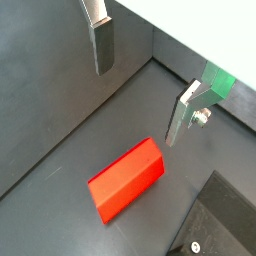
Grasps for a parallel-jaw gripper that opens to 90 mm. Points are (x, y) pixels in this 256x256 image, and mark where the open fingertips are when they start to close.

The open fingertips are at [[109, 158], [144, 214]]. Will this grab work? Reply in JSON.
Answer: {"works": true}

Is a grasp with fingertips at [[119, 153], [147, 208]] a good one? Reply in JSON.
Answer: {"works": true}

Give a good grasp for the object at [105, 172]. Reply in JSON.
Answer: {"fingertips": [[119, 155], [136, 214]]}

